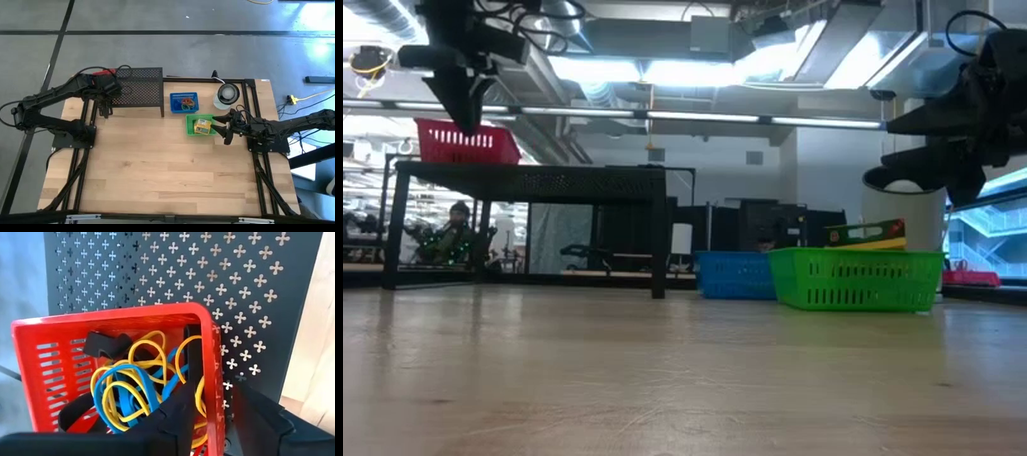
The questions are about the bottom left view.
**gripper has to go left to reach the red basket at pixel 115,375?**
yes

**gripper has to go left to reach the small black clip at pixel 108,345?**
yes

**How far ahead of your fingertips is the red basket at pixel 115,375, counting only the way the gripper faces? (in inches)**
1.3

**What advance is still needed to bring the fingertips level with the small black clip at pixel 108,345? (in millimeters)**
54

